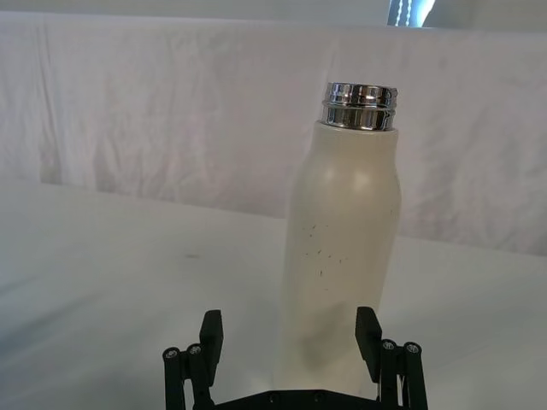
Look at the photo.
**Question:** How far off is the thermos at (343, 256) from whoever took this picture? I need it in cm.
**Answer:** Depth: 19.6 centimetres.

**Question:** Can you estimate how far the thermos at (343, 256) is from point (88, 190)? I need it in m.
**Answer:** It comes to 0.613 metres.

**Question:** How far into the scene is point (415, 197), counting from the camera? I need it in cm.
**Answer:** I'd estimate 55.6 centimetres.

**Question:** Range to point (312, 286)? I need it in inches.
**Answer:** Around 8.3 inches.

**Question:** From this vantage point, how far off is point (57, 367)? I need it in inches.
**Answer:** Depth: 10.4 inches.

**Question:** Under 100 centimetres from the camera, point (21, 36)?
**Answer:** yes

